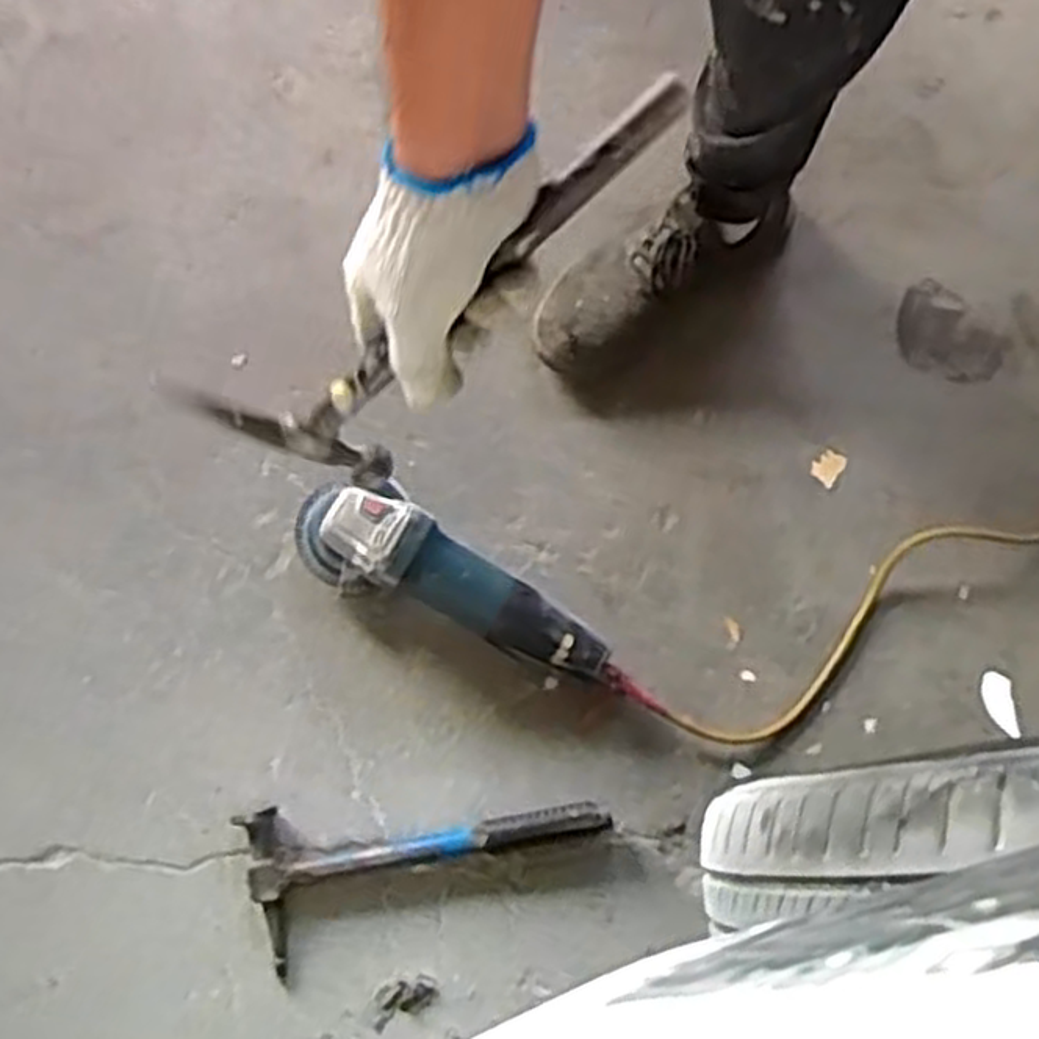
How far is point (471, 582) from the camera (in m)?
0.863
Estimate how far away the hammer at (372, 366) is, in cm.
49.2
